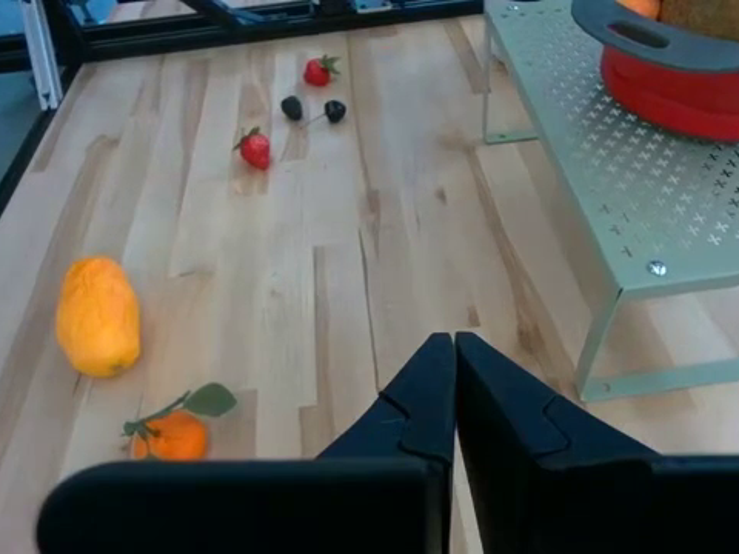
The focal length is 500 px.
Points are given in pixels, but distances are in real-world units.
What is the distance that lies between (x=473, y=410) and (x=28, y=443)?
0.402m

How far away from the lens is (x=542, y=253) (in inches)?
16.87

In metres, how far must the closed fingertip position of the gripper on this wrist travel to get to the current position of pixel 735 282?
0.213

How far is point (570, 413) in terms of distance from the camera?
0.067 meters

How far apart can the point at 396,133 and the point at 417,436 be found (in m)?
0.526

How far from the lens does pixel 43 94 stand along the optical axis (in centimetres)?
66.5

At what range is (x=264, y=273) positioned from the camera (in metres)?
0.451

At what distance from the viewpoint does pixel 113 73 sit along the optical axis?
0.710 metres

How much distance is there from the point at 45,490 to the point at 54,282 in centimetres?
19.4

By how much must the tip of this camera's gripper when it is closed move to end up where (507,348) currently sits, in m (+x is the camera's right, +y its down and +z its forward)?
(0.085, 0.037, 0.267)

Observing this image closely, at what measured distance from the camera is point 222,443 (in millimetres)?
358

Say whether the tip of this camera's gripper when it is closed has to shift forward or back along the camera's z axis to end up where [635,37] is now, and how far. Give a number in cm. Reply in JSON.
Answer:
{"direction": "forward", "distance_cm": 13.0}

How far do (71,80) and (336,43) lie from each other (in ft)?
1.175

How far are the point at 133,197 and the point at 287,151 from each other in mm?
164

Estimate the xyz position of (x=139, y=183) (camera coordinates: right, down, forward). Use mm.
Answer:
(-241, -98, 550)

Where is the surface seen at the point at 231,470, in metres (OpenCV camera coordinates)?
(-0.009, 0.013, 0.036)

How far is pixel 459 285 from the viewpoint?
1.367 ft

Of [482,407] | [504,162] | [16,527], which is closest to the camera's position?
[482,407]

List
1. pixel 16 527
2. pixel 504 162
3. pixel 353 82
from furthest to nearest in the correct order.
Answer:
pixel 353 82 > pixel 504 162 > pixel 16 527

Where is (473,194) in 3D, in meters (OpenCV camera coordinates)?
(0.102, -0.080, 0.482)

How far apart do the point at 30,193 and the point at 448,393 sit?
24.32 inches

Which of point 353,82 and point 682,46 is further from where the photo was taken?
point 353,82

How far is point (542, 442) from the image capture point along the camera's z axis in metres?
0.060

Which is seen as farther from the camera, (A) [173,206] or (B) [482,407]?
(A) [173,206]

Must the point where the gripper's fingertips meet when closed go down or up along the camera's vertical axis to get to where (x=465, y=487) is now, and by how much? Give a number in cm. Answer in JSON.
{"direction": "down", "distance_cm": 11.7}

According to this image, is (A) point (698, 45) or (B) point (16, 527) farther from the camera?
(B) point (16, 527)

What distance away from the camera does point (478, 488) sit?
85 millimetres
